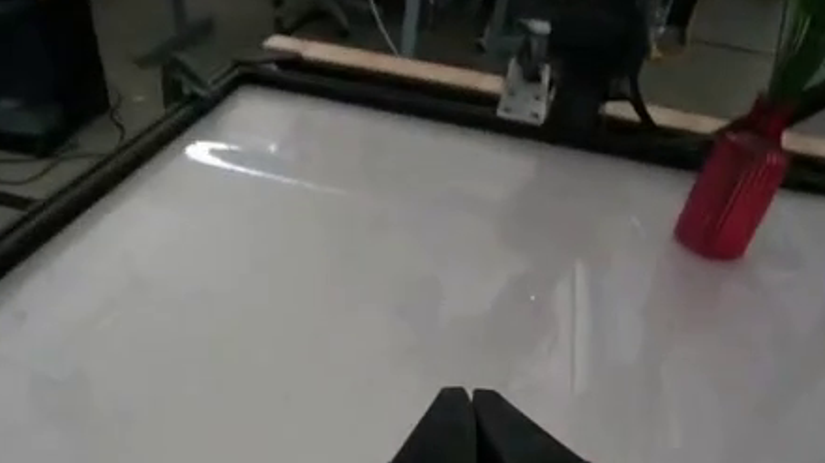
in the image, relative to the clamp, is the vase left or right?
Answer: Right
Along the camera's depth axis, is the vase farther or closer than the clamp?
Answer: Closer
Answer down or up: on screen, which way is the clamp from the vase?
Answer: Up
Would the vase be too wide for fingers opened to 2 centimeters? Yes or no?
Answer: Yes
